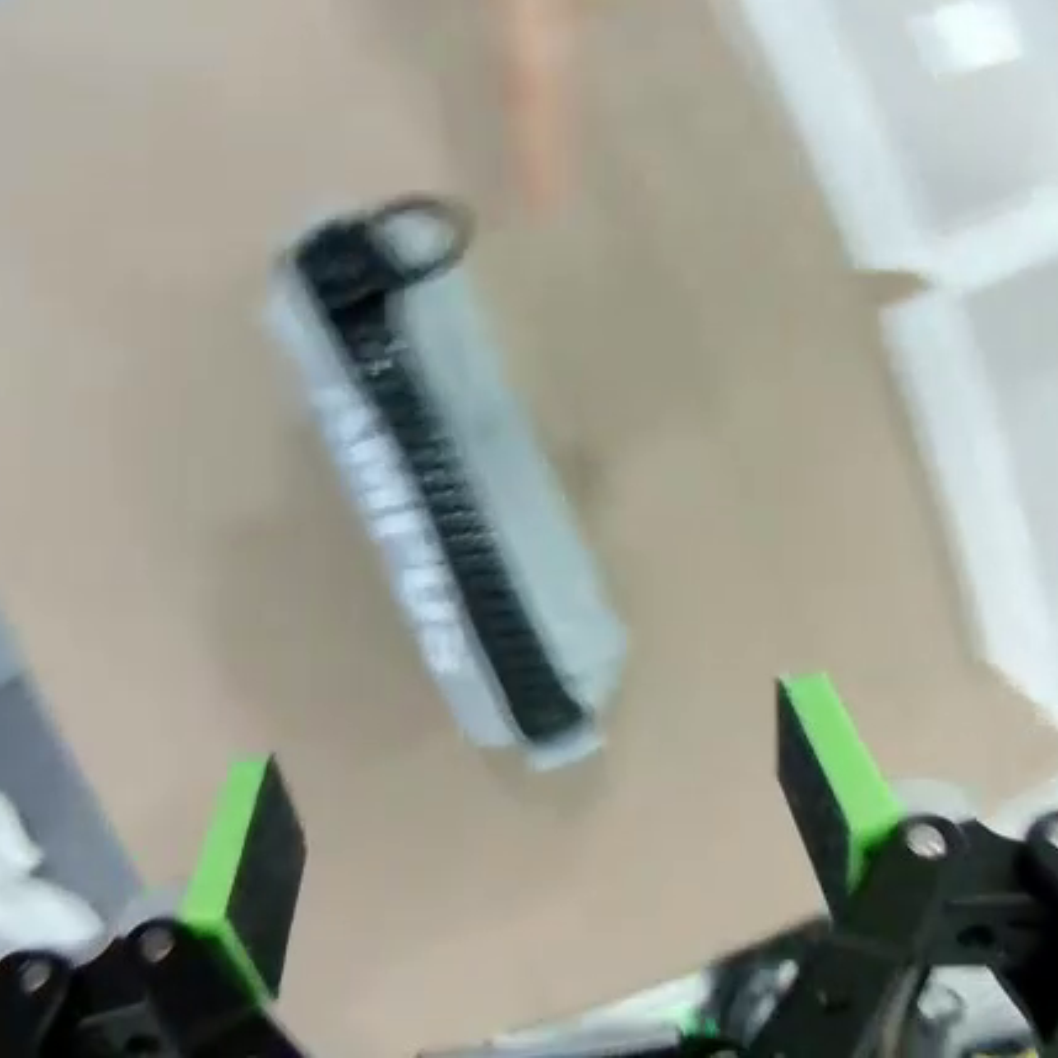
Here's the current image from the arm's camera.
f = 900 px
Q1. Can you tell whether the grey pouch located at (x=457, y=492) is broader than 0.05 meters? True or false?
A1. True.

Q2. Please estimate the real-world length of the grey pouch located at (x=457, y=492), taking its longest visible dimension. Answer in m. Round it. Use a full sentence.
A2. In the real world, the longest dimension of the grey pouch located at (x=457, y=492) is about 0.22 meters.

